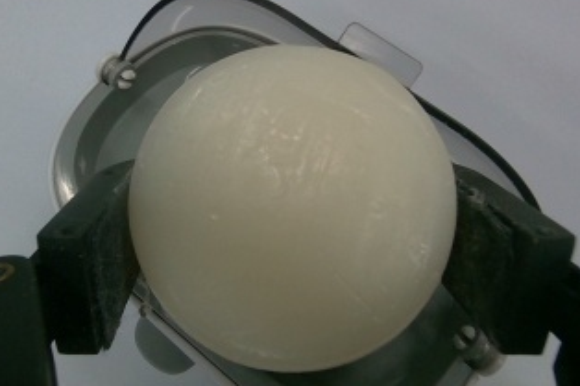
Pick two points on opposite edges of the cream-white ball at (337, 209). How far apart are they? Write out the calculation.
Real size: about 6.4 cm
Endpoints: (130, 209), (455, 209)
Size in the image = 455 - 130 = 325 px
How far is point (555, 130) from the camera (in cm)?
14.5
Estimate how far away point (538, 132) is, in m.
0.146
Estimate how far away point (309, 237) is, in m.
0.070
